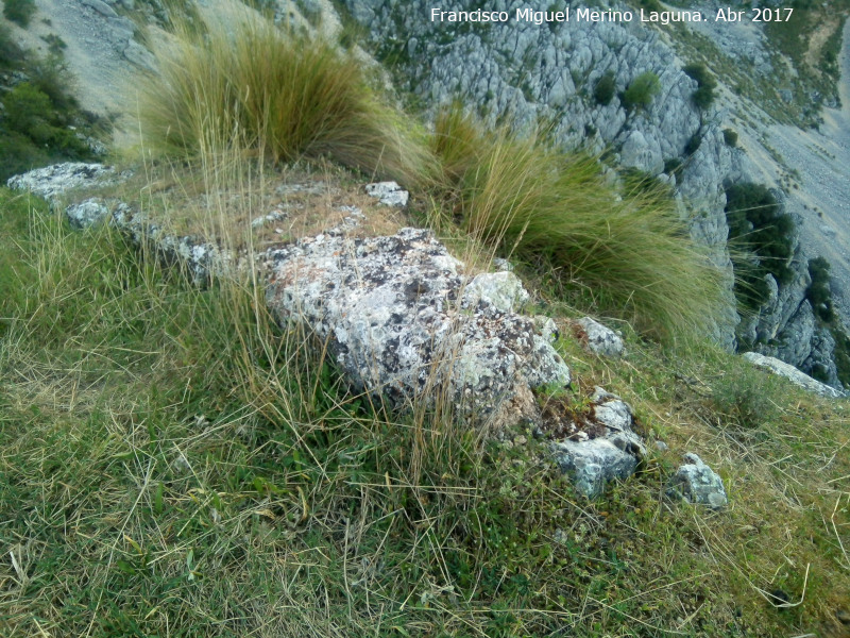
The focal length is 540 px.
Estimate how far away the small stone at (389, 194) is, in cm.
306.8
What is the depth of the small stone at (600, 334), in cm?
257.8
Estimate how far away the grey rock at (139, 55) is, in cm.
415.2
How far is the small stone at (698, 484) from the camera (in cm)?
185.0
